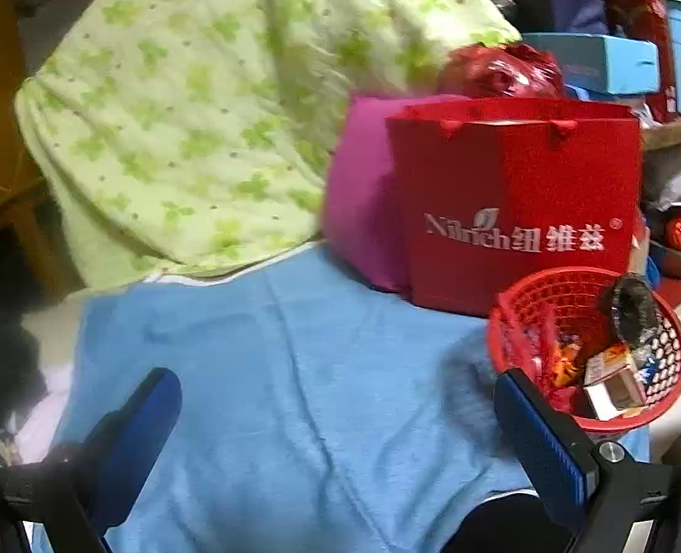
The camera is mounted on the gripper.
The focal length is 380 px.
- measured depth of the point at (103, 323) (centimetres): 76.4
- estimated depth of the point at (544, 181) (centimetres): 37.6
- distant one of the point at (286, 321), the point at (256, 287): point at (256, 287)
